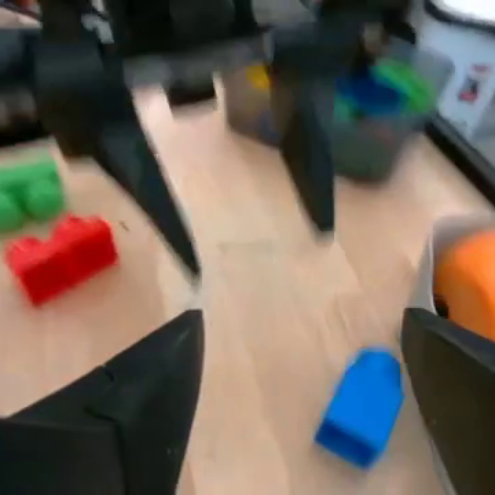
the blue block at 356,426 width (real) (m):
0.032
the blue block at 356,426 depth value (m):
0.214
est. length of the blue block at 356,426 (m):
0.060
